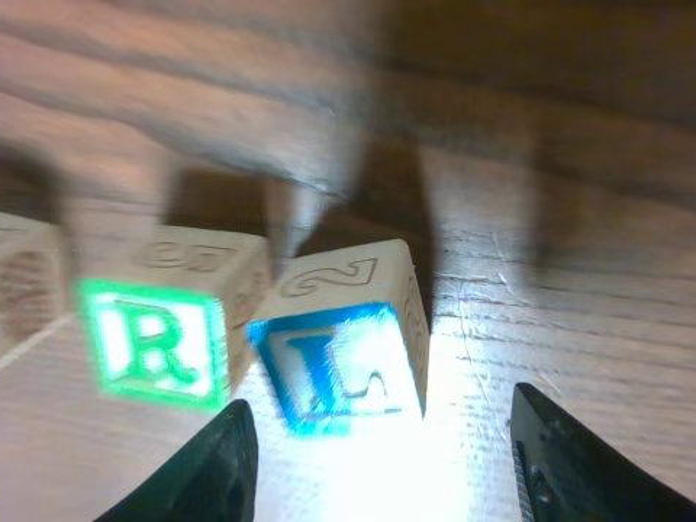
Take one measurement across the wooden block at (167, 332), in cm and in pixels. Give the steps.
True span ~ 4.1 cm
Edges: (157, 400), (183, 228)
Apparent span = sqrt((183 - 157)**2 + (400 - 228)**2) = 174 px
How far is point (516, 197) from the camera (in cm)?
10.4
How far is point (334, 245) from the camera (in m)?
0.115
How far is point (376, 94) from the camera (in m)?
0.099
